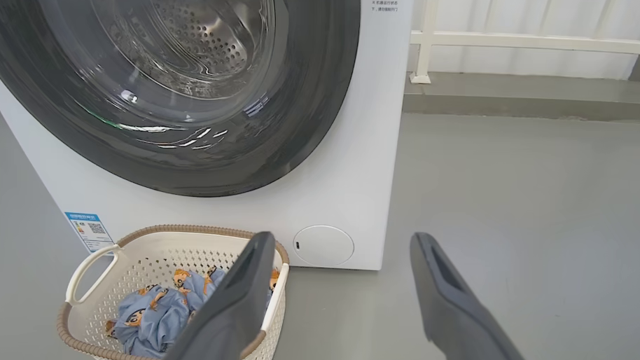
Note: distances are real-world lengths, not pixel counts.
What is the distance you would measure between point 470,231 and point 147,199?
0.63 metres

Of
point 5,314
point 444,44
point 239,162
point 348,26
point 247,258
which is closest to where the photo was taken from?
point 247,258

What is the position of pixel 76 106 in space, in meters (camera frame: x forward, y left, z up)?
(0.461, 0.320, 0.097)

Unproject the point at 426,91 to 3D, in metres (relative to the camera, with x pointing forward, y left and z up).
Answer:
(1.249, -0.380, 0.317)

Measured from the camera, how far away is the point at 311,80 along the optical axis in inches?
15.09

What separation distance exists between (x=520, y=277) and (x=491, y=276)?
0.05m

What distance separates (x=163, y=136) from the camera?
47.0cm

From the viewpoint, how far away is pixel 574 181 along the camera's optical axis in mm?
870

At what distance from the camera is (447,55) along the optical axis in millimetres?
1339

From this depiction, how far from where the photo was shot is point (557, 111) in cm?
118.1

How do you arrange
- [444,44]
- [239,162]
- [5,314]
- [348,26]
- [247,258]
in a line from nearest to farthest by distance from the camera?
[247,258] → [348,26] → [239,162] → [5,314] → [444,44]

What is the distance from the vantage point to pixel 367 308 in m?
0.59

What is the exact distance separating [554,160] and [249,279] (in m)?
1.10

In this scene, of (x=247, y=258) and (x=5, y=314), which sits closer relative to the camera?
(x=247, y=258)

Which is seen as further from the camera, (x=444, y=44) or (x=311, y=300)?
(x=444, y=44)

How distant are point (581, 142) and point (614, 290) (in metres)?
0.60

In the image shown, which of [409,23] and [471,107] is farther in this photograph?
[471,107]

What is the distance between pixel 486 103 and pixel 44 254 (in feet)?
4.33

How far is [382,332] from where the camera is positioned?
55.1 cm

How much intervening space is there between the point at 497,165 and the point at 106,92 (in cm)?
90.7

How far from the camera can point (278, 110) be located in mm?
418

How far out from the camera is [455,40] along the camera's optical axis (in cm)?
119.2

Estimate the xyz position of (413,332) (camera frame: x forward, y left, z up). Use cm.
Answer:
(54.8, -14.8, -24.3)
